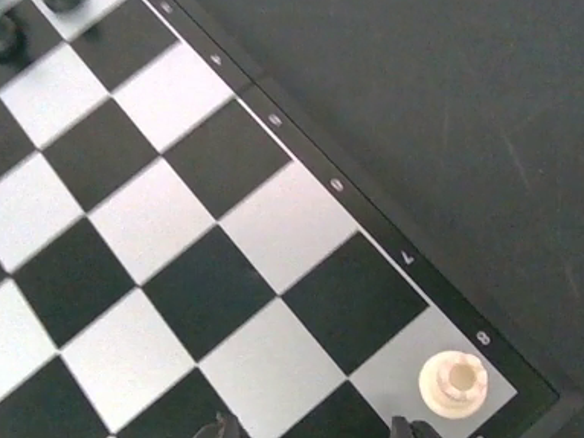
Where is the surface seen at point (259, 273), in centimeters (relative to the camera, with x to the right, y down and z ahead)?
(-1.0, 1.7, 18.1)

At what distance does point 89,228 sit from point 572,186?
15.8 cm

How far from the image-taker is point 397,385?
0.164 metres

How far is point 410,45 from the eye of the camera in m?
0.220

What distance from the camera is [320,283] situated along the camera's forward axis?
0.178 meters

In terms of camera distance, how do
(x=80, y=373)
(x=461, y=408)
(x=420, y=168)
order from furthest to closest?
(x=420, y=168) > (x=80, y=373) > (x=461, y=408)

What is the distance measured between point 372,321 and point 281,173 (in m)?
0.056

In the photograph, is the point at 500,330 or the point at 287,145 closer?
the point at 500,330

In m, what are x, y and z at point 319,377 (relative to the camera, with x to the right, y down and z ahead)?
(0.008, 0.045, 0.168)

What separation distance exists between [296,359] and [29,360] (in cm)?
8.3

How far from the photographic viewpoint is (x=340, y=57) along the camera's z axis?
0.223 meters

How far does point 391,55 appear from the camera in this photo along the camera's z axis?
0.721ft

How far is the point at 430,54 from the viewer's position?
8.56 inches

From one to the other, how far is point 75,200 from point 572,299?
0.532ft

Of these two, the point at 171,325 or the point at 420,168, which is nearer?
the point at 171,325

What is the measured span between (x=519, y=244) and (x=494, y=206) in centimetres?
1.5

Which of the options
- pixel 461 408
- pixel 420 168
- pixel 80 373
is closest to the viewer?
pixel 461 408

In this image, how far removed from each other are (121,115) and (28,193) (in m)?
0.041

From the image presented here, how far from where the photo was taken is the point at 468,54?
0.215m

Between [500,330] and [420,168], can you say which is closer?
[500,330]

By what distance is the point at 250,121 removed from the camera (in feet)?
0.658

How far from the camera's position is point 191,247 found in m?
0.188

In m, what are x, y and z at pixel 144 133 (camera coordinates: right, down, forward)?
(-0.050, -0.029, 0.205)
